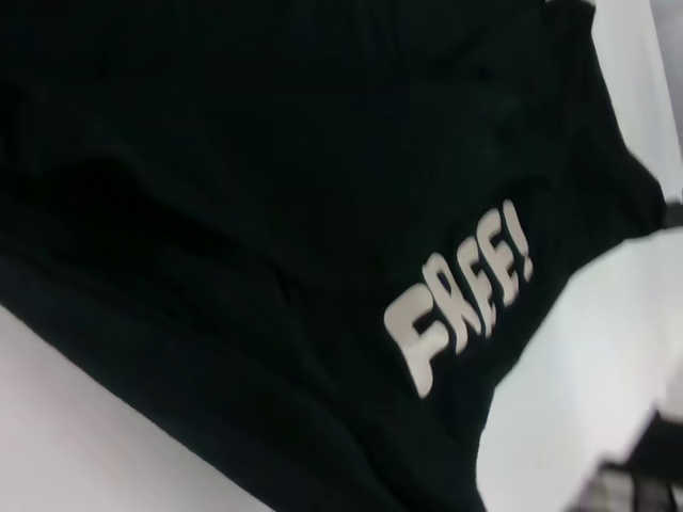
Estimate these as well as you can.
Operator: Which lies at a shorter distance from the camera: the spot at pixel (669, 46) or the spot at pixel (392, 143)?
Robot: The spot at pixel (392, 143)
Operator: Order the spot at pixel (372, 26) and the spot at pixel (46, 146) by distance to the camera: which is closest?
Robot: The spot at pixel (46, 146)
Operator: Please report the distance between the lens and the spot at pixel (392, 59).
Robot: Around 33.0 cm
